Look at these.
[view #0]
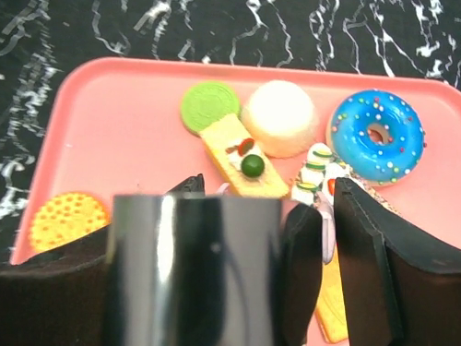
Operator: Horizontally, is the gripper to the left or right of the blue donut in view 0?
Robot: left
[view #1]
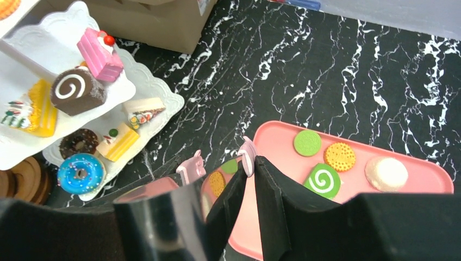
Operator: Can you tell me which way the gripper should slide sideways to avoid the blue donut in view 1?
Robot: right
